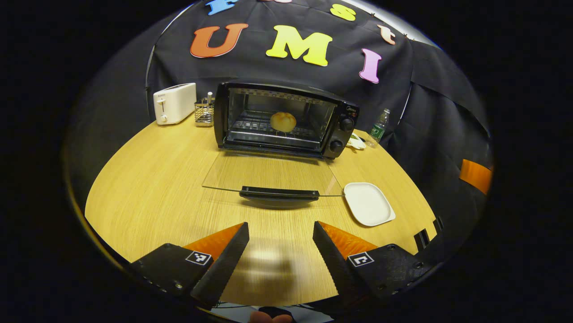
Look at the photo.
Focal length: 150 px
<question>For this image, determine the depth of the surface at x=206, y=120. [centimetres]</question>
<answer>40.6 cm</answer>
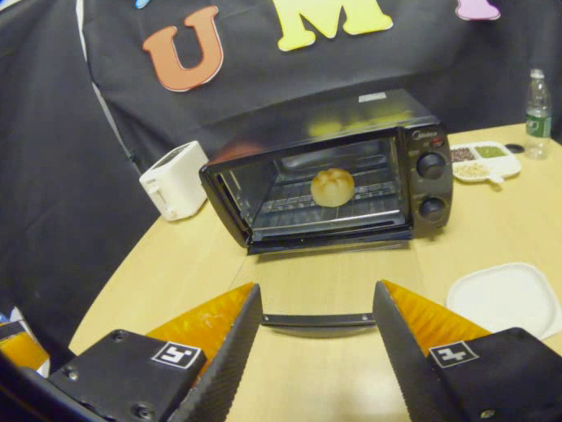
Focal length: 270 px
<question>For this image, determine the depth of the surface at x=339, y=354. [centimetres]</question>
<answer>25.7 cm</answer>
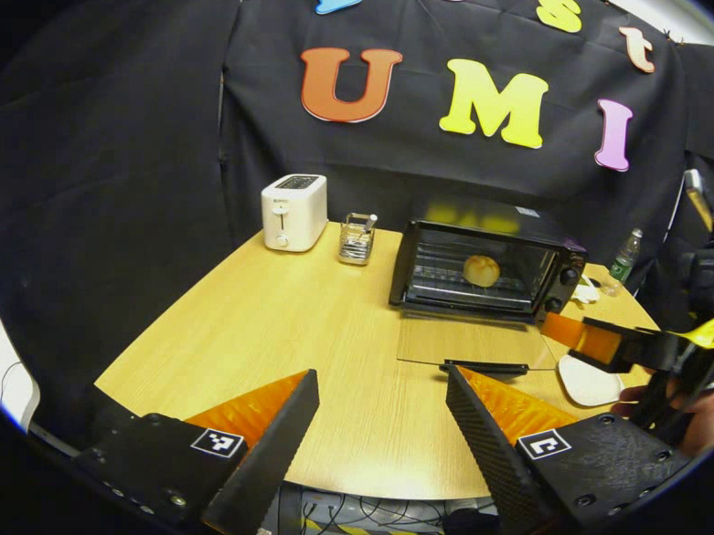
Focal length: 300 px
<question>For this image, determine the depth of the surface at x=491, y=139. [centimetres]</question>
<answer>72.5 cm</answer>
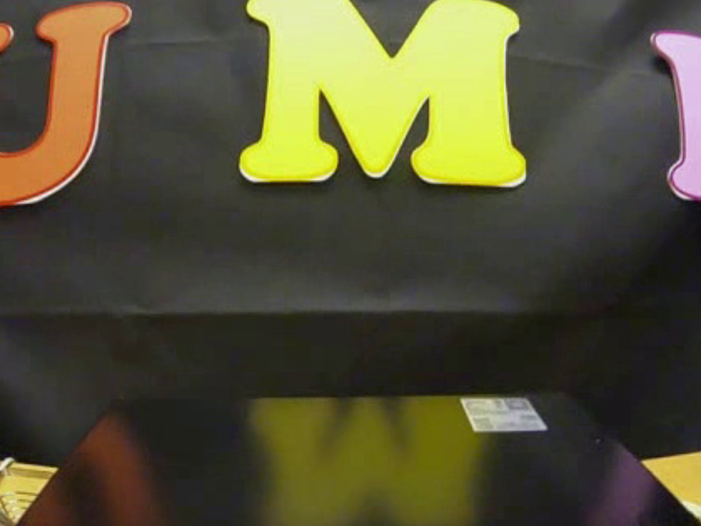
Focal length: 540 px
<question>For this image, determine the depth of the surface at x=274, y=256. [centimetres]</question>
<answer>58.6 cm</answer>
